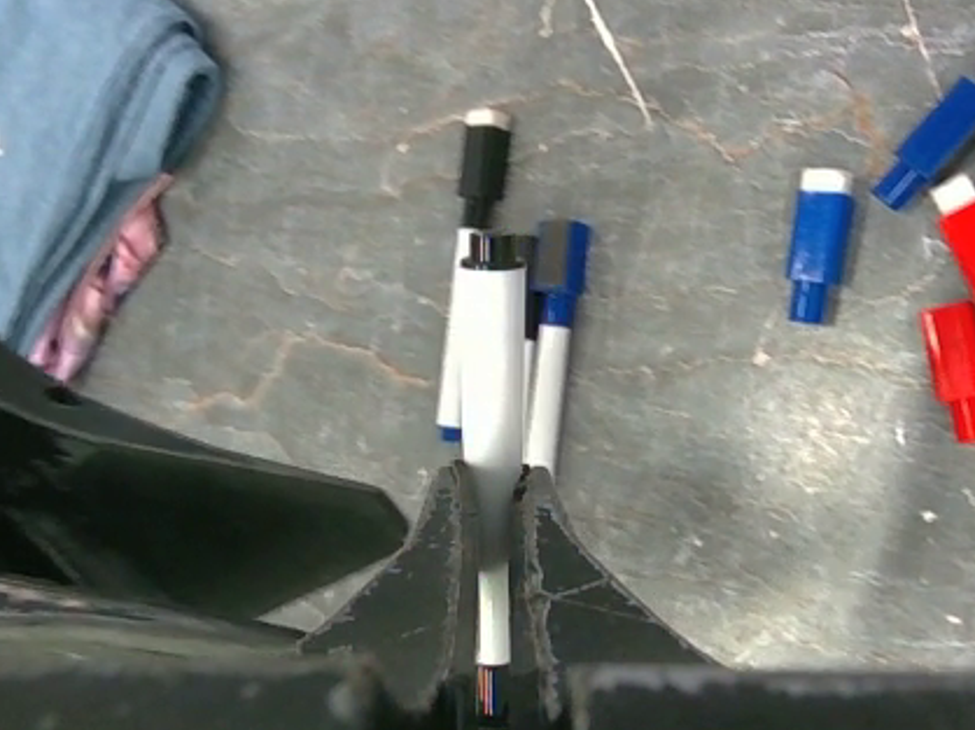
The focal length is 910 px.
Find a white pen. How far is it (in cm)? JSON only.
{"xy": [488, 124], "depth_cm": 30.1}
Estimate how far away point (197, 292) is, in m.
0.405
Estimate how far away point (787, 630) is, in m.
0.249
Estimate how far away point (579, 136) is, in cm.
29.4
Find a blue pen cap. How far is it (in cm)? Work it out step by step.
Location: (824, 204)
Endpoints: (807, 323), (830, 169)
Apparent size = sqrt((830 - 807)**2 + (323 - 169)**2) = 156 px
True size ~ 4.0 cm
Distance from the camera = focal length * true size / apparent size = 910 * 4.0 / 156 = 23.3 cm
